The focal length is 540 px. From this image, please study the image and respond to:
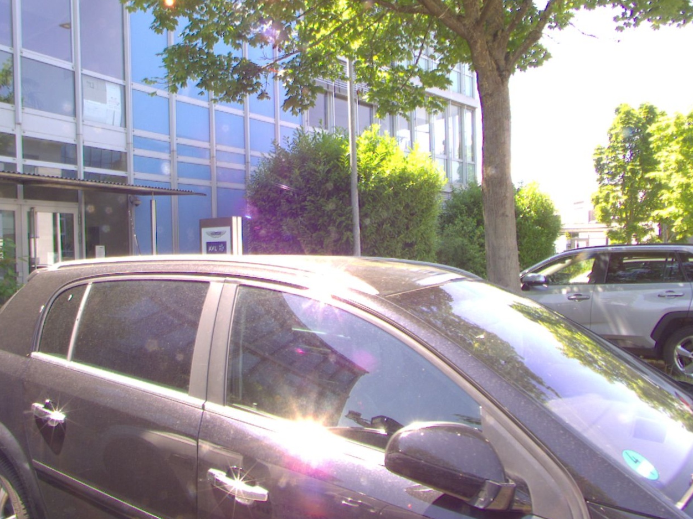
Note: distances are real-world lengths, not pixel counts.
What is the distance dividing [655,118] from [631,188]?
3302 mm

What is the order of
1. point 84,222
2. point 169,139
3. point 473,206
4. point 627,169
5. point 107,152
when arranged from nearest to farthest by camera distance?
point 84,222, point 107,152, point 169,139, point 473,206, point 627,169

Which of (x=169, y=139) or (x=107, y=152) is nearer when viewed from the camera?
(x=107, y=152)

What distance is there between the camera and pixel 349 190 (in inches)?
428

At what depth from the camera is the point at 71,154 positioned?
1094cm

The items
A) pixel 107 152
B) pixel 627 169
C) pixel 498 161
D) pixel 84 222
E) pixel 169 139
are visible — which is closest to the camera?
pixel 498 161

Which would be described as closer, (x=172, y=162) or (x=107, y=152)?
(x=107, y=152)

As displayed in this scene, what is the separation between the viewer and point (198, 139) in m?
12.7

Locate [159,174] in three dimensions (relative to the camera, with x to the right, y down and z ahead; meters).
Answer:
(-4.19, -1.84, 11.74)

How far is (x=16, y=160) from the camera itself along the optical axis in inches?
352

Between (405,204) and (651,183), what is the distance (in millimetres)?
20935

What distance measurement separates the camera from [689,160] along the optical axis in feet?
72.2

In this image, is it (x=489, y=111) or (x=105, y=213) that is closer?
(x=489, y=111)

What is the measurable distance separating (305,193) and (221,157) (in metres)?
3.50

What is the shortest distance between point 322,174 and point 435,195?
2958mm

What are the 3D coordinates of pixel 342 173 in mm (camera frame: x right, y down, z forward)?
(-105, -1629, 10720)

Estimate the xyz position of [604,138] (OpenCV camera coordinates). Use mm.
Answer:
(12336, -5644, 27783)

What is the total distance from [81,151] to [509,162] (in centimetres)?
821

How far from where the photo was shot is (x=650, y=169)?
27945mm

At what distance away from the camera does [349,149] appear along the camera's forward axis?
1096 cm

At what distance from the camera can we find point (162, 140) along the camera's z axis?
1182 cm

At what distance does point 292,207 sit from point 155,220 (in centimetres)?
284

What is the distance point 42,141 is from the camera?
31.7 feet
